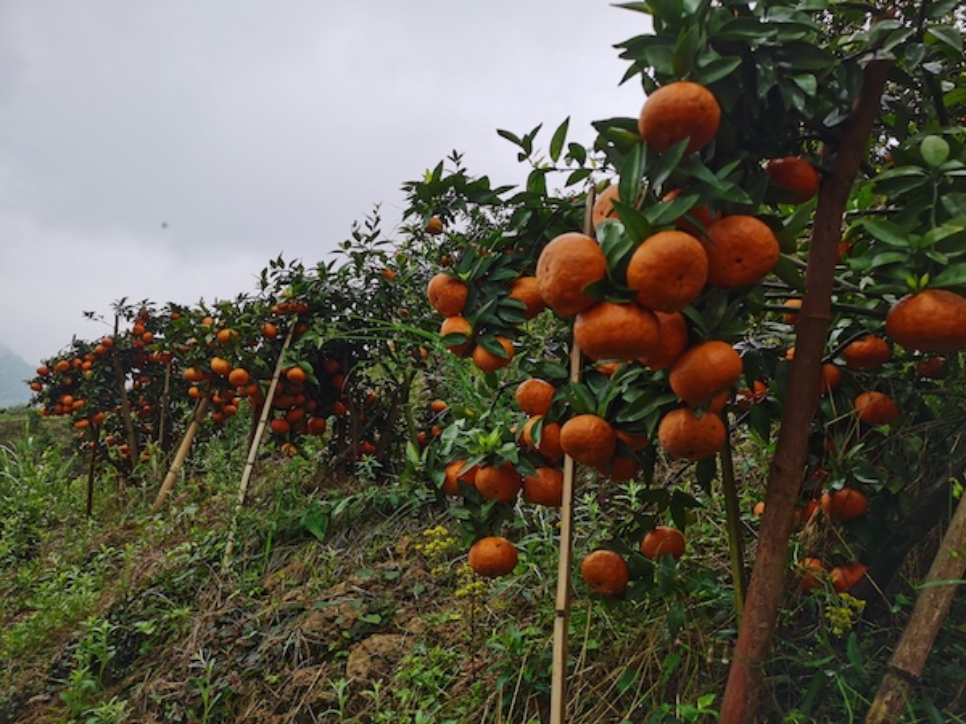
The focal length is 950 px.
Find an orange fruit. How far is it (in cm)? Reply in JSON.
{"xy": [569, 272], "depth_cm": 82.5}
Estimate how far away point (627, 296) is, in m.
0.82
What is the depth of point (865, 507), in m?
1.02
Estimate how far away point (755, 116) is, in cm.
86.6
